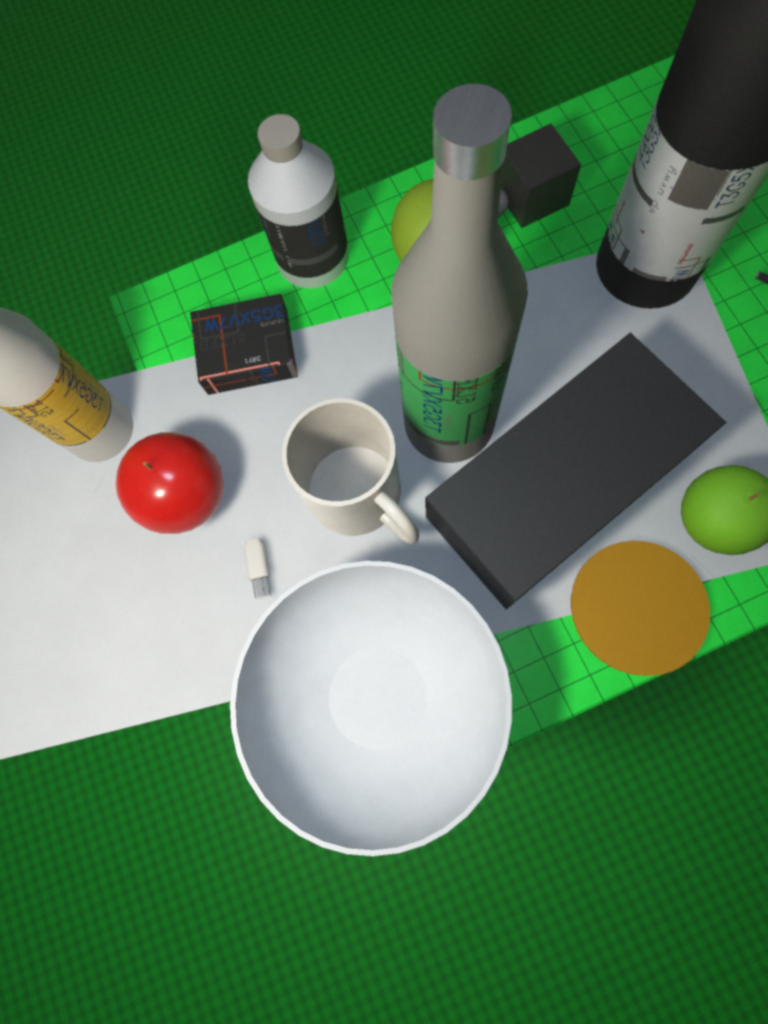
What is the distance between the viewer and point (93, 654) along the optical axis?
50.8 centimetres

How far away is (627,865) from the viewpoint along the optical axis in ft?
3.427

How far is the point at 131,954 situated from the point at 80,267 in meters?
1.344

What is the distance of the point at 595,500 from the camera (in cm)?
45.1

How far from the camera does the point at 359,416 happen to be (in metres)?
0.466

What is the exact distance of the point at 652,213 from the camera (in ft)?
1.502

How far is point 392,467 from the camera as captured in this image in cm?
43.5

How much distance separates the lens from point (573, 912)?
103.3 centimetres

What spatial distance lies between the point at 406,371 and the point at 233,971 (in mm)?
1086

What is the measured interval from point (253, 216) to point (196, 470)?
113.9 cm

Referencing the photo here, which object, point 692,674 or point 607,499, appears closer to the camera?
point 607,499

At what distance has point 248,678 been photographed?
0.440 m

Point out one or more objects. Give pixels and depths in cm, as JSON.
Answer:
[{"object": "coaster", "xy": [640, 608], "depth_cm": 48.4}, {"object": "box", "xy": [243, 344], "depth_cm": 53.9}]

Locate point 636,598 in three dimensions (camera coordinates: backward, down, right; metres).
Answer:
(-0.486, 0.066, 0.192)

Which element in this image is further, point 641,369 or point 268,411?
point 268,411

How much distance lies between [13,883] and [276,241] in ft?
3.846

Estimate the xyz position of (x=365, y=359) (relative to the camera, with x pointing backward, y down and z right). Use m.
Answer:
(-0.557, -0.133, -0.016)

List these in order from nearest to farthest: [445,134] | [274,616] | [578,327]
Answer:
[445,134] → [274,616] → [578,327]
